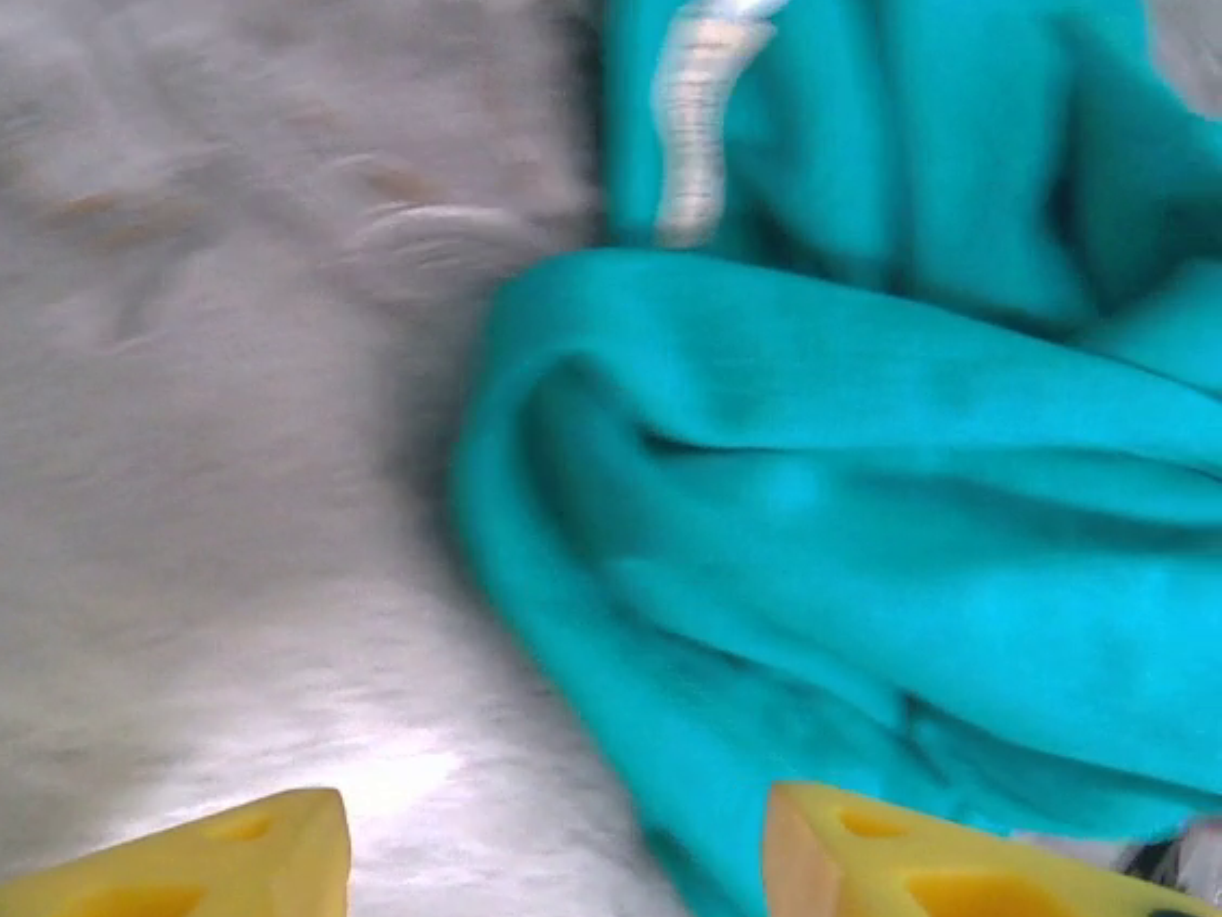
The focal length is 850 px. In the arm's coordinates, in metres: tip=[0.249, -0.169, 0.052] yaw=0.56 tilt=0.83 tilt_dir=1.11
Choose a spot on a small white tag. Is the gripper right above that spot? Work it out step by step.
Small white tag: at (698, 79)
Going straight down, the gripper lands at: (363, 747)
Offset right in the picture ≈ 0.055 m
Offset up in the picture ≈ 0.105 m
Picture right, in the arm's axes = (cos(yaw), sin(yaw)) = (cos(0.56), sin(0.56)) = (0.847, 0.531)
Picture up, in the arm's axes = (-sin(yaw), cos(yaw)) = (-0.531, 0.847)
Move = offset right * picture right + offset up * picture up = 0.055 * (0.847, 0.531) + 0.105 * (-0.531, 0.847) = (-0.009, 0.118) m
Target = tip + move = (0.249, -0.169) + (-0.009, 0.118) = (0.240, -0.051) m
Distance to move = sqrt((-0.009)^2 + 0.118^2) = 0.118 m
Lined up (within 0.02 m)? 0.118 >= 0.02, so no
